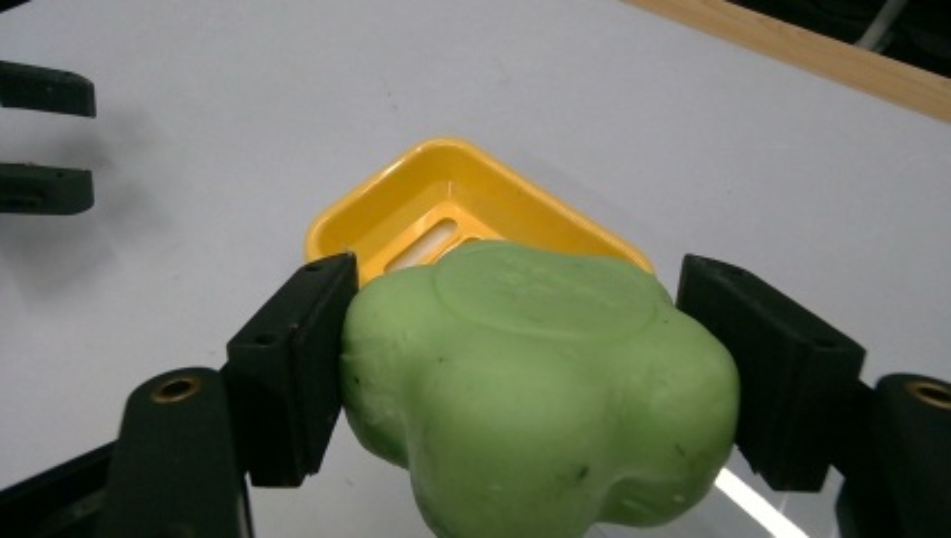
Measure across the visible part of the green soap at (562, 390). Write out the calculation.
True span: about 6.1 cm
Edge pixels: (342, 390), (739, 390)
Apparent span = 739 - 342 = 397 px
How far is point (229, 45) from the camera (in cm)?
34.5
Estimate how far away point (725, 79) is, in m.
0.296
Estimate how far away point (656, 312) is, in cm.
7.6
